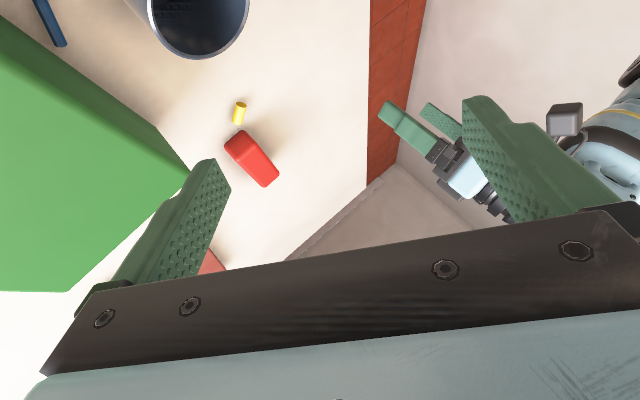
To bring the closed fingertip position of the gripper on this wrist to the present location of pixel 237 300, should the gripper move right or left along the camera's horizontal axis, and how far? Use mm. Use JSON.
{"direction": "left", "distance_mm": 23}

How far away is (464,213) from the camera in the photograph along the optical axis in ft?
11.349

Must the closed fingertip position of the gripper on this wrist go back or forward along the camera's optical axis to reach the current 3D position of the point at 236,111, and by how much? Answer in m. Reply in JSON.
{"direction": "forward", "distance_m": 0.331}

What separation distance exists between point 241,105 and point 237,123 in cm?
2.8

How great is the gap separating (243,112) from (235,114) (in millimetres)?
12

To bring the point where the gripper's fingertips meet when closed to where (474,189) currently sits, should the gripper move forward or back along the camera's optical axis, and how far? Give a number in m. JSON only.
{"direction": "forward", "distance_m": 0.178}

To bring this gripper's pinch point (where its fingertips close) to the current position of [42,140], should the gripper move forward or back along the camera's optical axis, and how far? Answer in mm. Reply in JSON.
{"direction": "forward", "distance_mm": 91}

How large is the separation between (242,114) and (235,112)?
0.40 inches

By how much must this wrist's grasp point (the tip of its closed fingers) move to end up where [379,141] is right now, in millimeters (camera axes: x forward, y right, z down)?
(2971, 558, -532)

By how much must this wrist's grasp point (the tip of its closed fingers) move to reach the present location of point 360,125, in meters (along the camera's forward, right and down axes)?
(0.666, 0.094, -0.162)

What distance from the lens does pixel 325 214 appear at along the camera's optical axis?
1.111 m

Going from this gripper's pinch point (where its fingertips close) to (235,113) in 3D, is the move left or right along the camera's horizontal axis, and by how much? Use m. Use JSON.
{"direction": "left", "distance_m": 0.131}

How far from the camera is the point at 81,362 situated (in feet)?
0.208

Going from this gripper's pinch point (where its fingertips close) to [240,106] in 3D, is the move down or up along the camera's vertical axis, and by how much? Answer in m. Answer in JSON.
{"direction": "up", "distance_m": 0.112}

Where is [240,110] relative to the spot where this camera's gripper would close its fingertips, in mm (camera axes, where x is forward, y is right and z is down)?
(329, -123, -107)

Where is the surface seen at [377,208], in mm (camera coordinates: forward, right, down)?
(3759, 657, 97)

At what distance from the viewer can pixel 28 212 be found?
0.897 ft

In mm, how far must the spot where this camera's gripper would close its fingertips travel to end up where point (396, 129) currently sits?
221

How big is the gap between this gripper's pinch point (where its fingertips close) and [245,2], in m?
0.205

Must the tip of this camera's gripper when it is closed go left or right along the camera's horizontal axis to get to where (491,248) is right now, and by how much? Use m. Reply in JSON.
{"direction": "right", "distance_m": 0.024}
